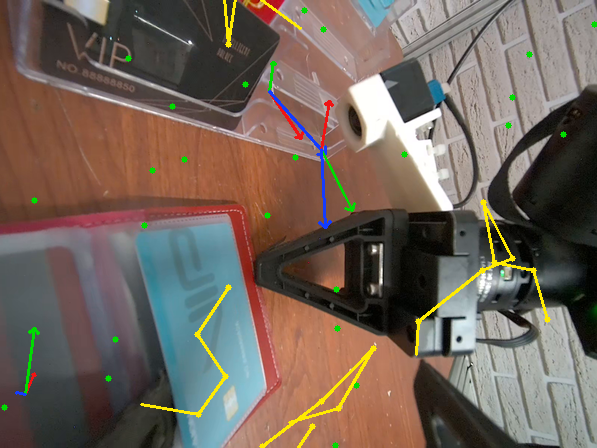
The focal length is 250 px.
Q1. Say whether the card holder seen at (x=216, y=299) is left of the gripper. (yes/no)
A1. yes

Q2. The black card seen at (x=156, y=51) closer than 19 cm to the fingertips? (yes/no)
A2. yes

